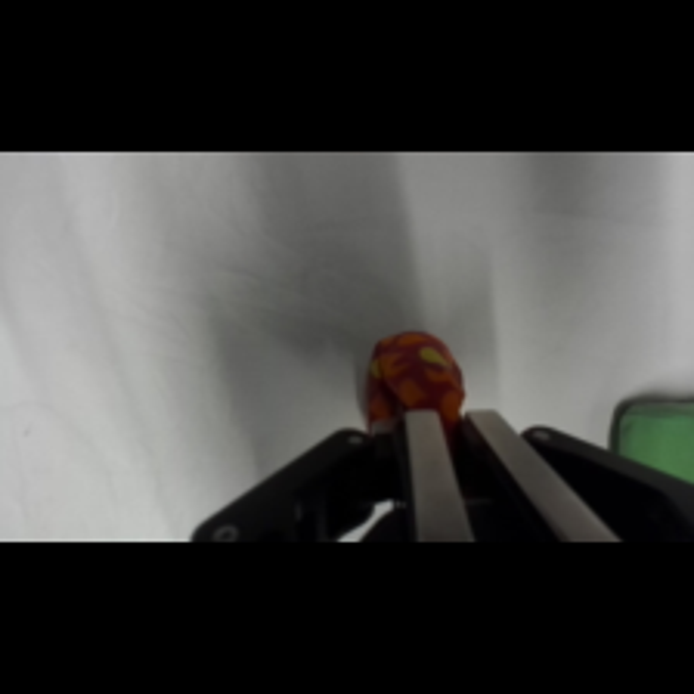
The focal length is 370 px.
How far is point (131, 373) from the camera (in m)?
0.183
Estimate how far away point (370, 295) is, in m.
0.183
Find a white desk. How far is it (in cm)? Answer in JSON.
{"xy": [187, 311], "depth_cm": 17.9}
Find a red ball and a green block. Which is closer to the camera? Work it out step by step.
Red ball: pixel (413, 376), depth: about 14.2 cm
Green block: pixel (658, 435), depth: about 19.2 cm
Compare the depths: 14.2 < 19.2
Closer to the camera: red ball
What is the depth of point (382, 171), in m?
0.172
